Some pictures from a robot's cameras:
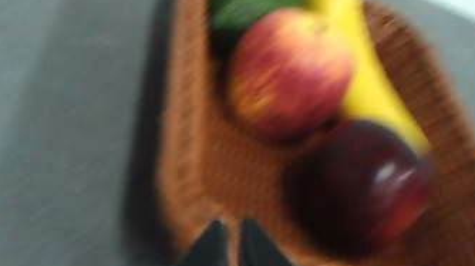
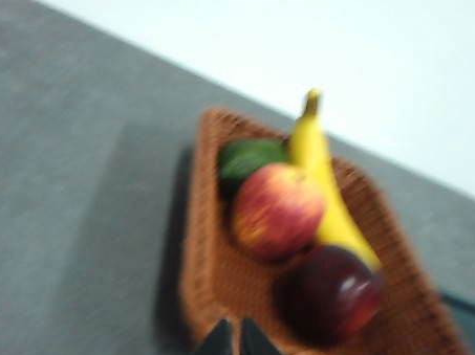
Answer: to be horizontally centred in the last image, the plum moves left.
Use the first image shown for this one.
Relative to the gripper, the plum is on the right.
